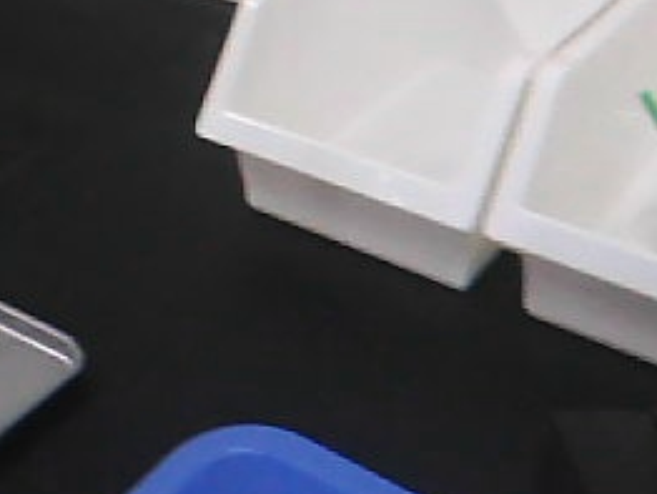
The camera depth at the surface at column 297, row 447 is 0.468 metres.
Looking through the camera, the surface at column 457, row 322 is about 0.605 metres away.
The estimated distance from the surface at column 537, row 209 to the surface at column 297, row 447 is 0.161 metres.
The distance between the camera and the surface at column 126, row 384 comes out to 0.569 metres.
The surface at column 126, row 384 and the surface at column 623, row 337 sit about 0.223 metres from each other.
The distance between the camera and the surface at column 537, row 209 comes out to 0.550 metres.
